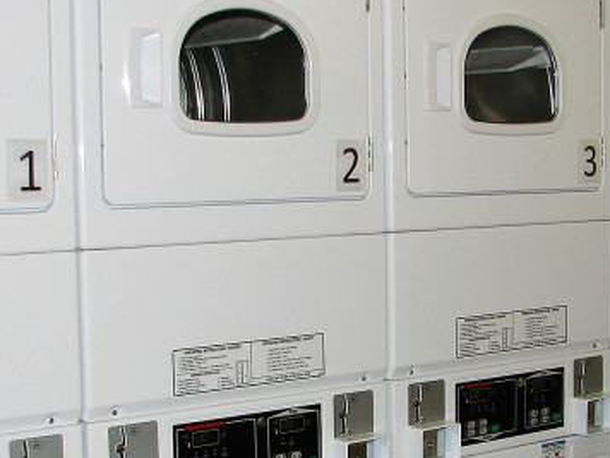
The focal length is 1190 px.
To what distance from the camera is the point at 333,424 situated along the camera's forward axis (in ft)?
9.00

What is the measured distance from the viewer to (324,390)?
2.72 m

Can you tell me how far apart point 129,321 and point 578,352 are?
1.37 meters

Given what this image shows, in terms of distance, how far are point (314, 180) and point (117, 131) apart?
0.50 m

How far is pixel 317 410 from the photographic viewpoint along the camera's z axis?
8.90 ft

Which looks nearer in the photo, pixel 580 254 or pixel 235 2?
pixel 235 2

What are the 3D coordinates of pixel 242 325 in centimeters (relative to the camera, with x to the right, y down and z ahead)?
(-14, 21, 259)

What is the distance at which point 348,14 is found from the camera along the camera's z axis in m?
2.74

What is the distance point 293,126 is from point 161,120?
1.09 feet

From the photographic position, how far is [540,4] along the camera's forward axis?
310 centimetres

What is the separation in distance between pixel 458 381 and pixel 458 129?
0.62 m

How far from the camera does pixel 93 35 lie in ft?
7.77

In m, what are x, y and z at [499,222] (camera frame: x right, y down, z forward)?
(0.49, -0.02, 3.04)

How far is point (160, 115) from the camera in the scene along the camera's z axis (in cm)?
244

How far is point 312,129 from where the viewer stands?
2680 millimetres

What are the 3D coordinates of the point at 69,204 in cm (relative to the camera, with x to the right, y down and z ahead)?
(-46, -5, 235)

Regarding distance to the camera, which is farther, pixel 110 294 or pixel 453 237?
pixel 453 237

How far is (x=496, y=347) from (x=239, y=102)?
37.7 inches

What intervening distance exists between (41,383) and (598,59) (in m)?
1.77

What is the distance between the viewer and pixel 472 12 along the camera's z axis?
2.96m

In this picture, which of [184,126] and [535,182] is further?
[535,182]
